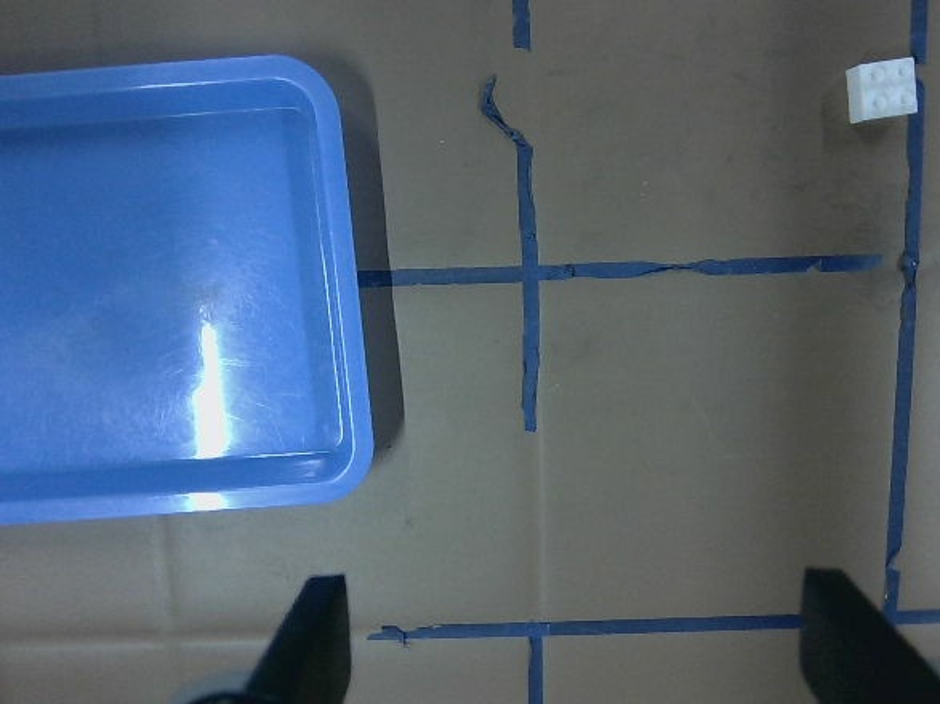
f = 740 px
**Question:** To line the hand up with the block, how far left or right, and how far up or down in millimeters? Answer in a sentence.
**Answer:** You'd go 198 millimeters to the right and 162 millimeters up.

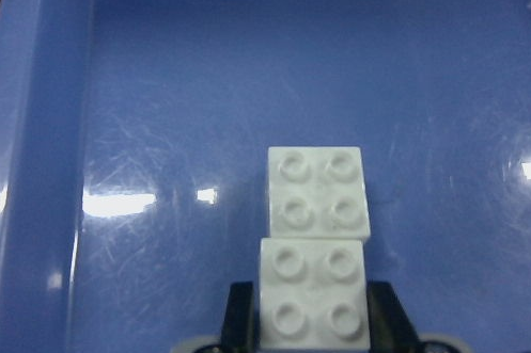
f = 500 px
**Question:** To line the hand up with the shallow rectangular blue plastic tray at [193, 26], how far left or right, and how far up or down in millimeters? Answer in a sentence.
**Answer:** You'd go 47 millimeters to the left and 98 millimeters up.

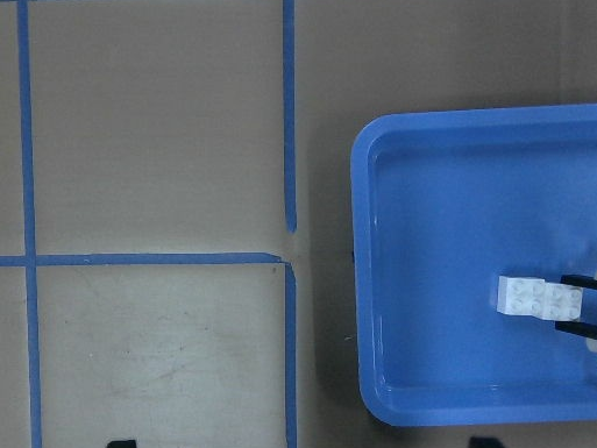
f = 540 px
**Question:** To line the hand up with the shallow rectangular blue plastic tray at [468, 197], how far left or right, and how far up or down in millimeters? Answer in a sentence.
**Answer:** You'd go 167 millimeters to the right and 69 millimeters up.

